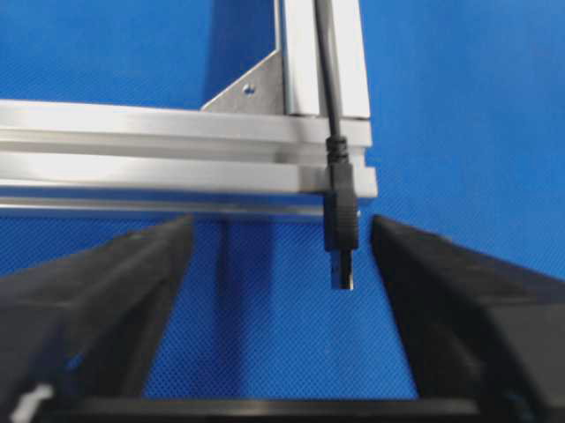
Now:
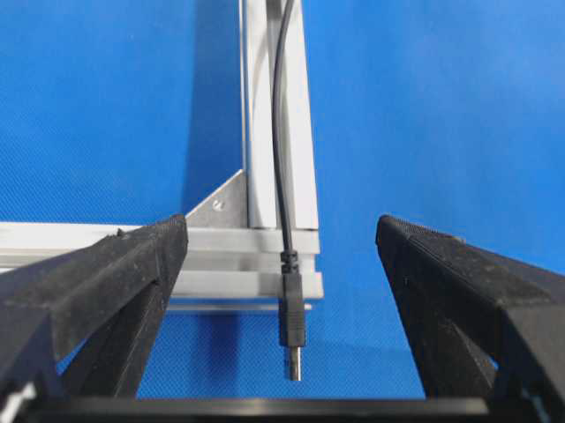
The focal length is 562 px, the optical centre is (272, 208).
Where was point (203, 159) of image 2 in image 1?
[229, 45]
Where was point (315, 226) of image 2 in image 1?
[367, 114]
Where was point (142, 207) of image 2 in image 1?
[158, 97]
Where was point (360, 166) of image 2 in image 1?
[414, 57]
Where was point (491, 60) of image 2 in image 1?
out of view
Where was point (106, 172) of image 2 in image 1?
[115, 57]
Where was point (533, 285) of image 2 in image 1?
on the gripper
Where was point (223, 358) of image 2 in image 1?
[256, 270]
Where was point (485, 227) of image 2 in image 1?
[561, 130]
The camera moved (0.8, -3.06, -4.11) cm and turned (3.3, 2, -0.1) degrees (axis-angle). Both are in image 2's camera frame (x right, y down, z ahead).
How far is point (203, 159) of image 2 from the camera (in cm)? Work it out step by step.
In image 1: (229, 45)
Lens distortion: small
With the camera's turn undone = (229, 45) rotated by (-3.3, -2, 0.1) degrees = (210, 79)
Parallax in y = 79 - 159 = -80 px
Pixels from centre = 79 - 208 = -129 px
Depth = (focal length * move down - pixels from centre * move ahead) / parallax = (562 * (-3.06) - (-129) * (-4.11)) / (-80) = (-1719.72 - 530.19) / (-80) = -2249.91 / (-80) = 28.1 cm
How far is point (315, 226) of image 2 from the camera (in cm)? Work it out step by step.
In image 1: (367, 114)
Lens distortion: small
With the camera's turn undone = (367, 114) rotated by (-3.3, -2, 0.1) degrees = (346, 148)
Parallax in y = 148 - 226 = -78 px
Pixels from centre = 148 - 208 = -60 px
Depth = (focal length * move down - pixels from centre * move ahead) / parallax = (562 * (-3.06) - (-60) * (-4.11)) / (-78) = (-1719.72 - 246.6) / (-78) = -1966.32 / (-78) = 25.2 cm
